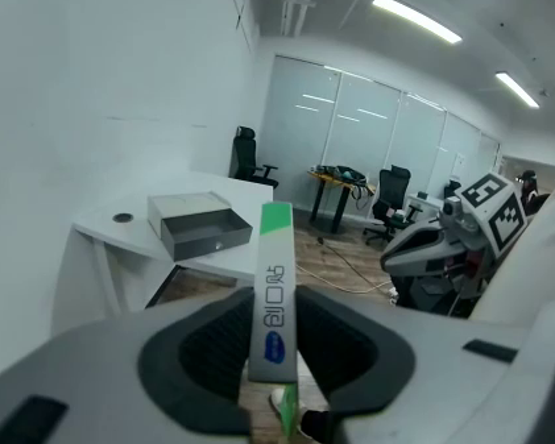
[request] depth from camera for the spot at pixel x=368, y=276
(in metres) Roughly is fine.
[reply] 1.82 m
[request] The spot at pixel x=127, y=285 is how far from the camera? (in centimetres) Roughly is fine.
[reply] 73 cm
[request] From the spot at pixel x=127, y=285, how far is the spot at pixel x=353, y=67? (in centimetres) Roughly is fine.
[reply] 351 cm
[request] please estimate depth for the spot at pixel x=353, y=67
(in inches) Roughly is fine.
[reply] 91 in
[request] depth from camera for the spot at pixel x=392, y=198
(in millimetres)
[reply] 2470 mm
